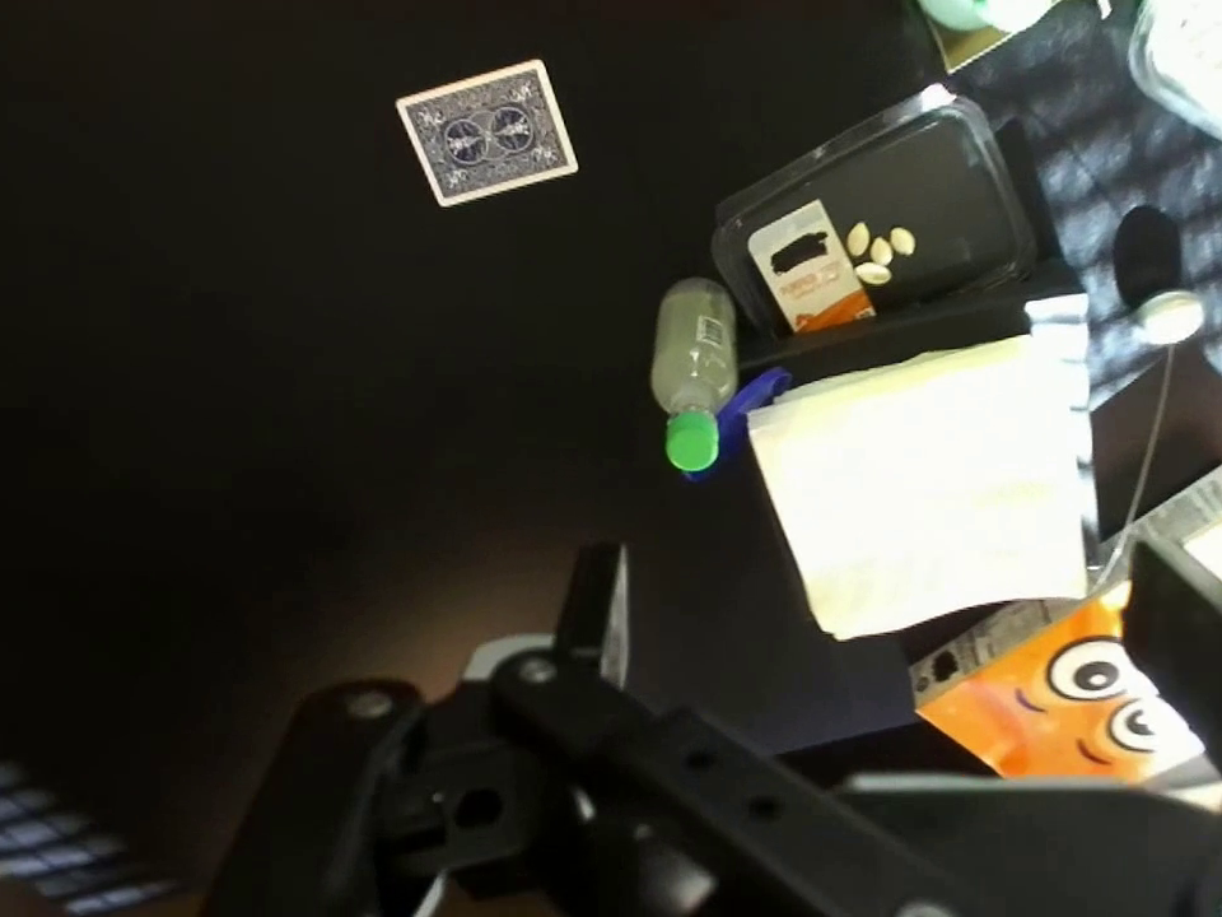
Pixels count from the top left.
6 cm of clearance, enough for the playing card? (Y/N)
N
